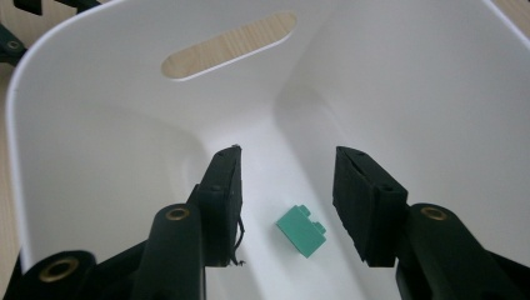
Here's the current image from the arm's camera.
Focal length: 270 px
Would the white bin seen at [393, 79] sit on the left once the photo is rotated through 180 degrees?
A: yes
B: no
A
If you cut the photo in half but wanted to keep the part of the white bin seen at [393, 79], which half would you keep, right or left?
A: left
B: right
B
